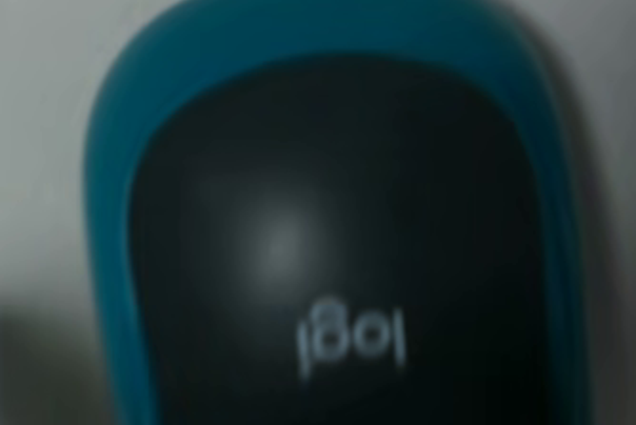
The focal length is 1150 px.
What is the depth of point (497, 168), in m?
0.119
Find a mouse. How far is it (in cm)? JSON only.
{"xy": [332, 201], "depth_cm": 11.5}
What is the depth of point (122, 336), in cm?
12.4
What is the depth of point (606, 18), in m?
0.150
